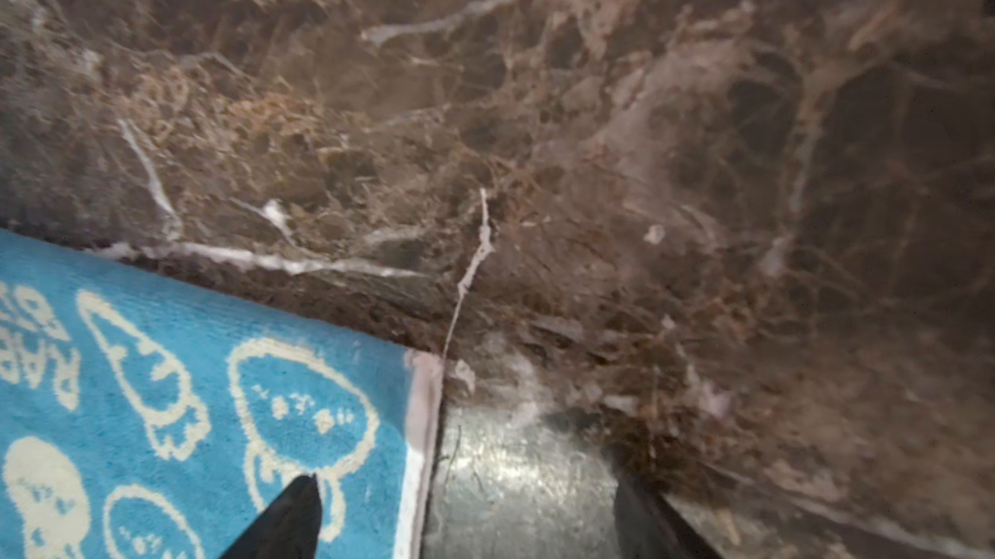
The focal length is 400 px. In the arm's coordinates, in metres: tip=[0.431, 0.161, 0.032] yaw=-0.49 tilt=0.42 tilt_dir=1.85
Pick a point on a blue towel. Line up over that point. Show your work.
Blue towel: pixel (118, 405)
Spot straight below the gripper: (482, 448)
Offset right in the image ≈ -0.133 m
Offset up in the image ≈ -0.003 m
Image right, in the arm's axes = (cos(yaw), sin(yaw)) = (cos(-0.49), sin(-0.49)) = (0.882, -0.471)
Image up, in the arm's axes = (-sin(yaw), cos(yaw)) = (0.471, 0.882)
Move = offset right · image right + offset up · image up = -0.133 · (0.882, -0.471) + (-0.003) · (0.471, 0.882) = (-0.119, 0.060) m
New position = tip + move = (0.431, 0.161) + (-0.119, 0.060) = (0.312, 0.221) m
Distance to move = √((-0.119)² + 0.060²) = 0.133 m
Already lined up (within 0.02 m)? 0.133 ≥ 0.02, so no
